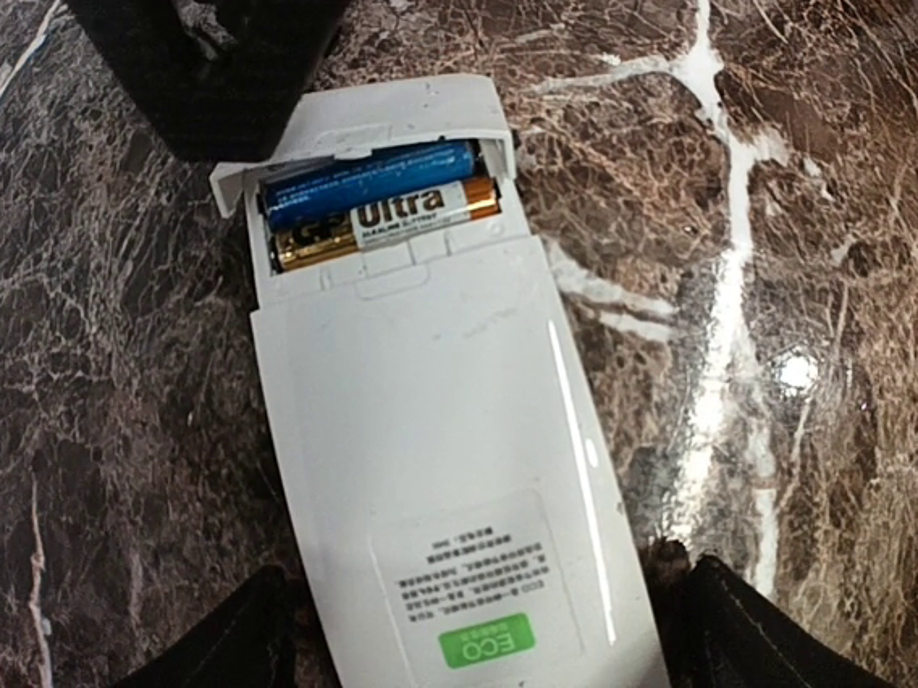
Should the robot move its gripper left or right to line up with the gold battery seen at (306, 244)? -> left
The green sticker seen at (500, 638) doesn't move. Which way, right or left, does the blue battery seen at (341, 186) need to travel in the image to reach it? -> right
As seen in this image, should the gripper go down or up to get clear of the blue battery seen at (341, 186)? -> down
